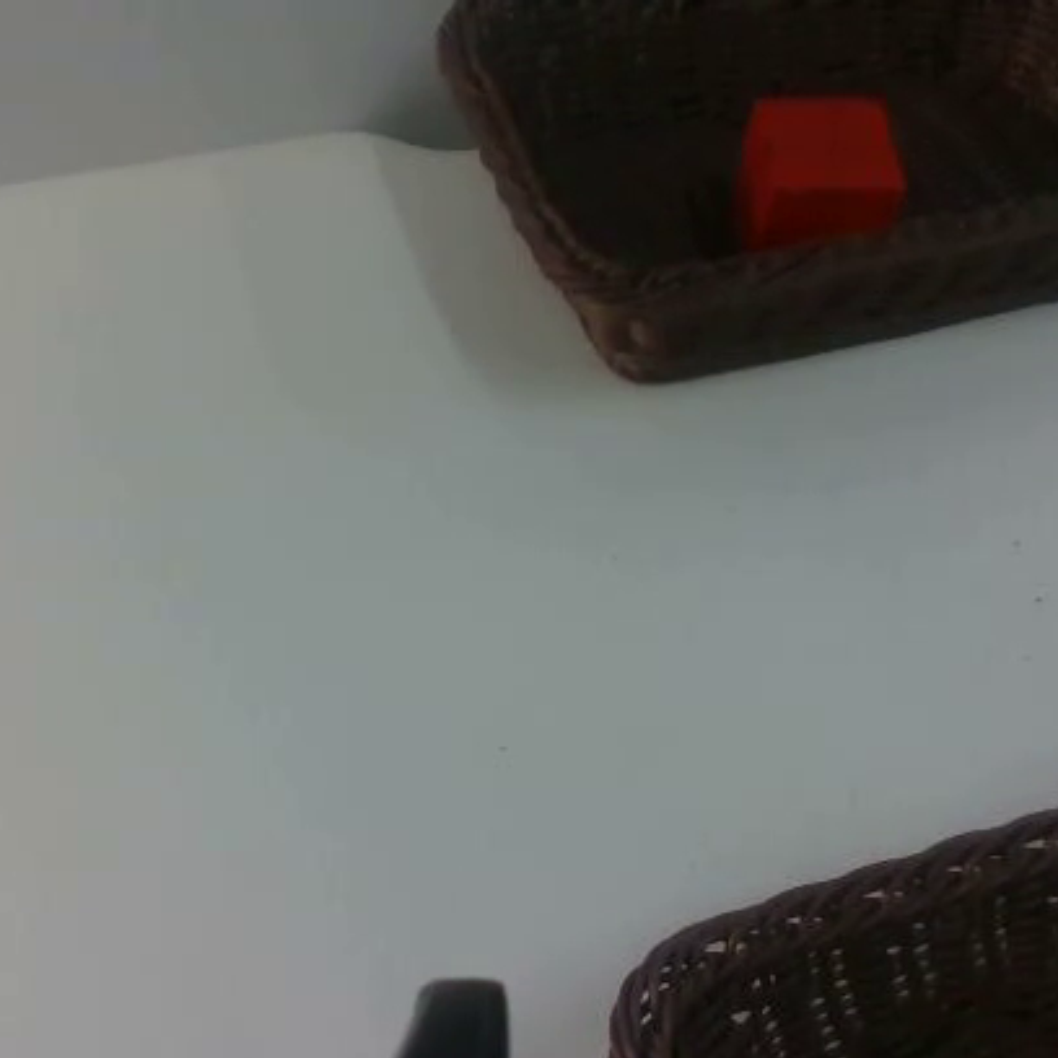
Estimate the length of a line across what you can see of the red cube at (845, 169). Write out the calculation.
True size ≈ 5.8 cm
Edges: (741, 174), (902, 167)
Size in the image = √((902 − 741)² + (174 − 167)²) = 161 px
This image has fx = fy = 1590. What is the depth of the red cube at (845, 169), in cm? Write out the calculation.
Distance = focal length × true size ÷ size in the image = 1590 × 5.8 ÷ 161 = 57.3 cm
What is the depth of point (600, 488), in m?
0.58
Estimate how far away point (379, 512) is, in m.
0.57
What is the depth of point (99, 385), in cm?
60.9
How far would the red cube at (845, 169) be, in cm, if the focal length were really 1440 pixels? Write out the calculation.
Distance = focal length × true size ÷ size in the image = 1440 × 5.8 ÷ 161 = 51.9 cm
